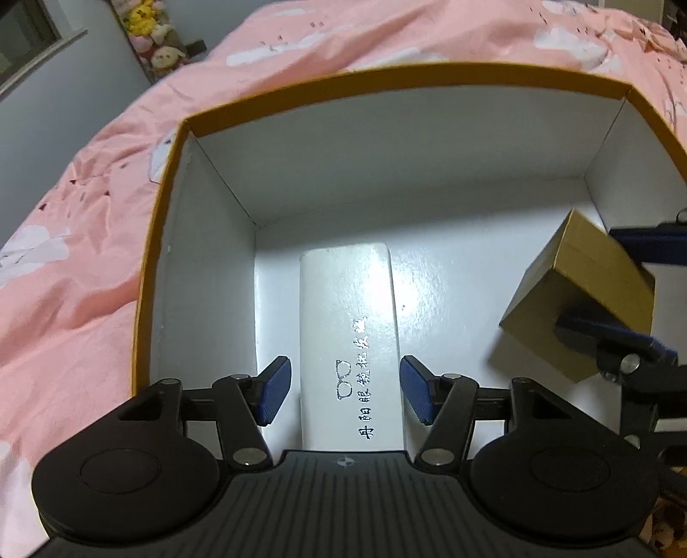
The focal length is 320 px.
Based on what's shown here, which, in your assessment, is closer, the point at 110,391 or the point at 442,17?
the point at 110,391

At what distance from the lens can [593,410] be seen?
0.517ft

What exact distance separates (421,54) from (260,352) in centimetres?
40.7

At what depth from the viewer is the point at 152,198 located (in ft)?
0.847

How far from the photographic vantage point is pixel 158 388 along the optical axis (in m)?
0.084

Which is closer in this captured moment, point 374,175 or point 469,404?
point 469,404

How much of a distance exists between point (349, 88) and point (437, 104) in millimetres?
57

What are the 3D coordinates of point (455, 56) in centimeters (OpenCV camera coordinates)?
(14.9, -30.9, 33.3)

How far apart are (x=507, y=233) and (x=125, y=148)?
0.461m

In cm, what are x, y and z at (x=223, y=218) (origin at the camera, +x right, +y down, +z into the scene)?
(-8.4, -4.6, 20.6)

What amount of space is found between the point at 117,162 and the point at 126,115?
0.426 ft

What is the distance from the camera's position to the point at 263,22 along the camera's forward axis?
1.997ft

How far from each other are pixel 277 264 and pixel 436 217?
4.93 inches

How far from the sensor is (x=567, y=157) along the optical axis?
0.683ft

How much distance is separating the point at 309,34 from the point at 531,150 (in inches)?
21.12

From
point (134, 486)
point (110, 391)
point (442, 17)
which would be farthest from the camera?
point (442, 17)

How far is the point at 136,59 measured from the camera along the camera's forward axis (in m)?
1.180

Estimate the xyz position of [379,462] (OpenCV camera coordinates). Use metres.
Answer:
(0.007, 0.037, 0.058)

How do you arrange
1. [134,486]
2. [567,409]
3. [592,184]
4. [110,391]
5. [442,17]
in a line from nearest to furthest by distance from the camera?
[134,486]
[567,409]
[110,391]
[592,184]
[442,17]

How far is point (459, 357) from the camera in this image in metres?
0.190

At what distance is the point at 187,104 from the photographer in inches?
13.93

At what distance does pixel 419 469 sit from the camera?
57 mm

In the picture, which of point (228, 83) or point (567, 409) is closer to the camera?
point (567, 409)
